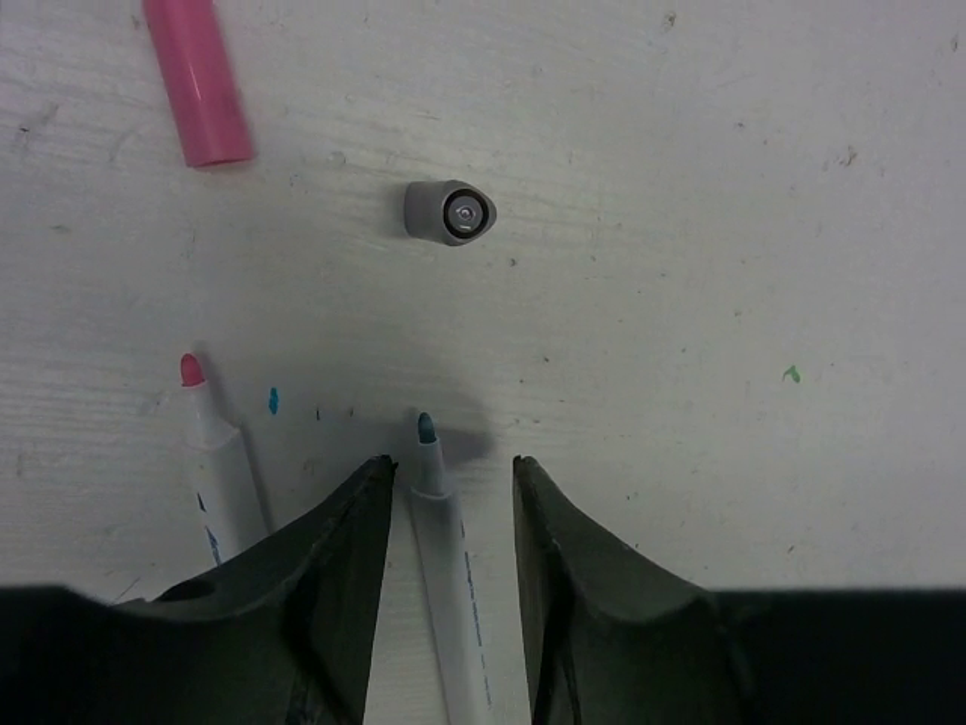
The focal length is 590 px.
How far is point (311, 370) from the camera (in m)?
0.139
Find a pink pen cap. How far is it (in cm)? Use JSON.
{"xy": [196, 83], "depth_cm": 11.0}
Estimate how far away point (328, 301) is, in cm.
13.6
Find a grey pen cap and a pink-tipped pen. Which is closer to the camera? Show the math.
Grey pen cap: pixel (450, 212), depth ≈ 11.1 cm
Pink-tipped pen: pixel (216, 461), depth ≈ 13.4 cm
Comparison: 11.1 < 13.4
Answer: grey pen cap
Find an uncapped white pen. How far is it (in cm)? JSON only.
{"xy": [450, 589], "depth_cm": 16.8}
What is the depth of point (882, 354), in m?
0.204
